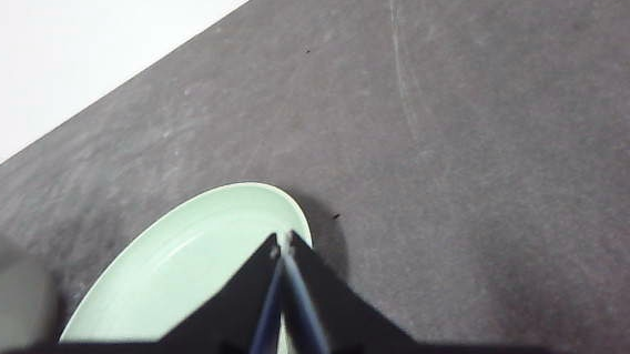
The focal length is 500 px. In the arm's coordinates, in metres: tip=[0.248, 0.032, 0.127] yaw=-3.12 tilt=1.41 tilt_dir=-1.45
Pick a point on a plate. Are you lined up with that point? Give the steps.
Plate: at (188, 272)
Spot straight below the gripper: below the image
Error right in the image ~ -0.141 m
Error up in the image ~ 0.149 m
Image right, in the arm's axes = (cos(yaw), sin(yaw)) = (cos(-3.12), sin(-3.12)) = (-1.000, -0.022)
Image up, in the arm's axes = (-sin(yaw), cos(yaw)) = (0.022, -1.000)
Move = error right * image right + error up * image up = -0.141 * (-1.000, -0.022) + 0.149 * (0.022, -1.000) = (0.144, -0.146) m
New position = tip + move = (0.248, 0.032) + (0.144, -0.146) = (0.392, -0.114) m
Distance to move = sqrt(0.144**2 + (-0.146)**2) = 0.205 m
Lined up (within 0.02 m)? 0.205 >= 0.02, so no
